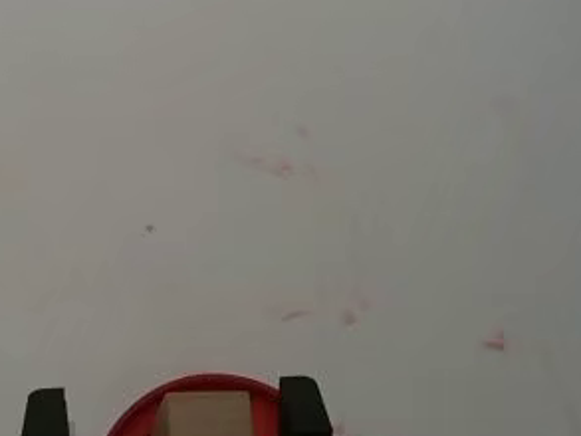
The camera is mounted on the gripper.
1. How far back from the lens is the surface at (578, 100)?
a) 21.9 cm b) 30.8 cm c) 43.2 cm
b
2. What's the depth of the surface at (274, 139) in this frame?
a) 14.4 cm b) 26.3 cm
b
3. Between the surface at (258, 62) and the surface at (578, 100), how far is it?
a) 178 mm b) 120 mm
b
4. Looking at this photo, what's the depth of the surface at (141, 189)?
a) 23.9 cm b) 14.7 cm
a
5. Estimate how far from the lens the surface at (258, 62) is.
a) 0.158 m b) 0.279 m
b
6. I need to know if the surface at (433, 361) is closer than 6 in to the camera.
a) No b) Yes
a
